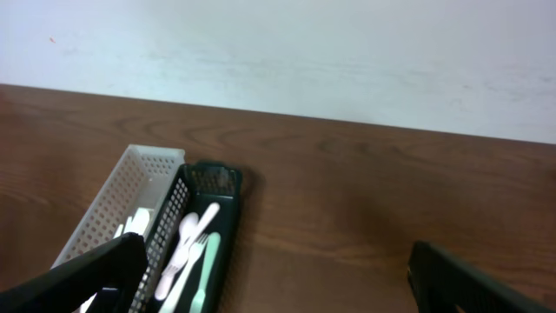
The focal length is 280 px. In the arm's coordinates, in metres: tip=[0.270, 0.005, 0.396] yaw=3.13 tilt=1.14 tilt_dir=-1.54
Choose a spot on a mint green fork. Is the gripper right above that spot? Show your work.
Mint green fork: at (213, 243)
Going straight down, the gripper lands: below the picture
Offset right in the picture ≈ -0.149 m
Offset up in the picture ≈ 0.175 m
Picture right, in the arm's axes = (cos(yaw), sin(yaw)) = (cos(3.13), sin(3.13)) = (-1.000, 0.012)
Picture up, in the arm's axes = (-sin(yaw), cos(yaw)) = (-0.012, -1.000)
Move = offset right · picture right + offset up · picture up = -0.149 · (-1.000, 0.012) + 0.175 · (-0.012, -1.000) = (0.147, -0.177) m
Target = tip + move = (0.270, 0.005) + (0.147, -0.177) = (0.417, -0.172) m
Distance to move = √(0.147² + (-0.177)²) = 0.230 m
Lined up (within 0.02 m)? 0.230 ≥ 0.02, so no
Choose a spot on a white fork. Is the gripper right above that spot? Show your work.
White fork: at (175, 292)
Going straight down, the gripper lands: below the picture
Offset right in the picture ≈ -0.203 m
Offset up in the picture ≈ 0.094 m
Picture right, in the arm's axes = (cos(yaw), sin(yaw)) = (cos(3.13), sin(3.13)) = (-1.000, 0.012)
Picture up, in the arm's axes = (-sin(yaw), cos(yaw)) = (-0.012, -1.000)
Move = offset right · picture right + offset up · picture up = -0.203 · (-1.000, 0.012) + 0.094 · (-0.012, -1.000) = (0.202, -0.096) m
Target = tip + move = (0.270, 0.005) + (0.202, -0.096) = (0.472, -0.091) m
Distance to move = √(0.202² + (-0.096)²) = 0.224 m
Lined up (within 0.02 m)? 0.224 ≥ 0.02, so no
